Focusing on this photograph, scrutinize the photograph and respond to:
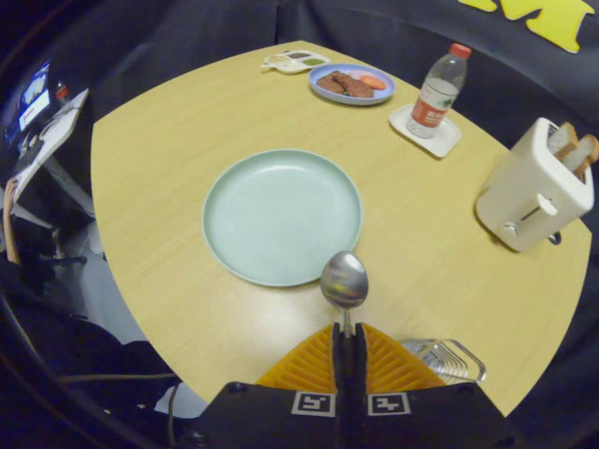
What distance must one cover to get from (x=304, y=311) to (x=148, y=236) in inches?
9.70

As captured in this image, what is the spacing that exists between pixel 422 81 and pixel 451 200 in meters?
0.49

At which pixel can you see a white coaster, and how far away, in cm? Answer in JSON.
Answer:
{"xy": [442, 144], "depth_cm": 38.8}

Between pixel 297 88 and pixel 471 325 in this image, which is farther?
pixel 297 88

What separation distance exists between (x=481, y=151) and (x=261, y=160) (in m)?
0.43

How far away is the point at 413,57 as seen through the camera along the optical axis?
19.77 inches

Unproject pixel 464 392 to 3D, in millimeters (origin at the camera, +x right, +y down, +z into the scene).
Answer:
(51, 69, 51)

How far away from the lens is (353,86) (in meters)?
0.44

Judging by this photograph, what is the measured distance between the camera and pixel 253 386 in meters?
0.07

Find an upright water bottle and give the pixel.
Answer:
(438, 93)

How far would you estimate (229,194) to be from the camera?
0.34 m

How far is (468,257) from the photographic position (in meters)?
0.29

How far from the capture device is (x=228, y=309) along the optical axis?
0.870 feet

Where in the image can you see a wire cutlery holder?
[447, 358]

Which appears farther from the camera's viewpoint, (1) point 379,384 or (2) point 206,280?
(2) point 206,280

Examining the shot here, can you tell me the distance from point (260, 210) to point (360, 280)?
0.672 ft

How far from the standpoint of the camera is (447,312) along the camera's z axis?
9.98 inches

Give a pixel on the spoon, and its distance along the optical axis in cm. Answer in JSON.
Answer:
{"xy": [344, 282], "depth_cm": 15.7}

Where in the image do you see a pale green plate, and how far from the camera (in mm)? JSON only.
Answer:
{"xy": [282, 216], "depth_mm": 324}

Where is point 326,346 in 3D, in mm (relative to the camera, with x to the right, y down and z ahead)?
(11, 73, 115)

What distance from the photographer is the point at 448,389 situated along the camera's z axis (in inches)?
2.20

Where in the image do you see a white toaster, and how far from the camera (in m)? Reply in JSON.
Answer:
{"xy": [535, 185], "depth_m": 0.195}
